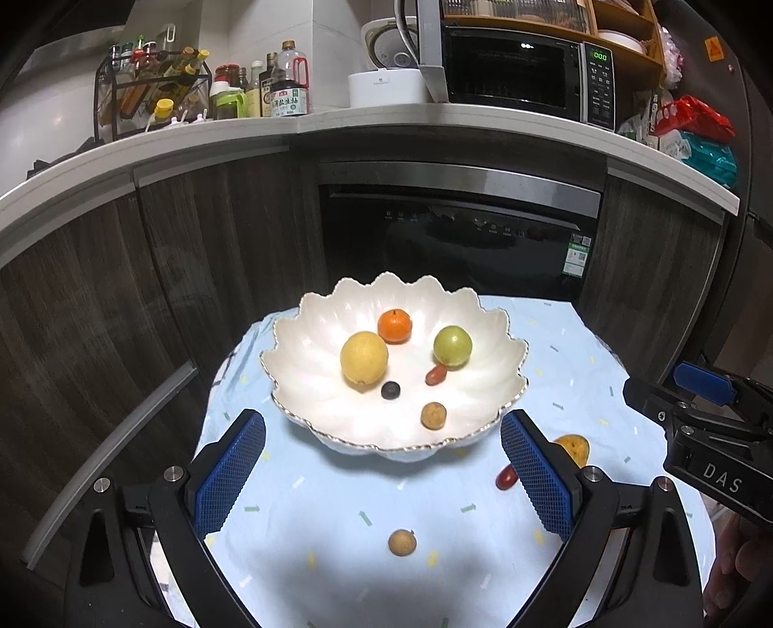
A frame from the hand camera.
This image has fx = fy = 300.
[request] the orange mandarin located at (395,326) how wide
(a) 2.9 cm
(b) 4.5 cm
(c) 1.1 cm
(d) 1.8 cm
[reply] (b)
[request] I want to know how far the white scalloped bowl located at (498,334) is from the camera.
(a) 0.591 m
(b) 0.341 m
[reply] (b)
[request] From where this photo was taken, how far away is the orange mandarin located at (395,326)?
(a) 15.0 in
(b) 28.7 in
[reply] (a)
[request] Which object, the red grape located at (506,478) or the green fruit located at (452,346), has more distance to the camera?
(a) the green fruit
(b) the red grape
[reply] (a)
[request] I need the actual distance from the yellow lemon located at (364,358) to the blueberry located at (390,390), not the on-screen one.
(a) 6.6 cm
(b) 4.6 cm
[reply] (b)
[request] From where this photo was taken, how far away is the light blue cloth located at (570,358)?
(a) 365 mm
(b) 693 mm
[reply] (a)
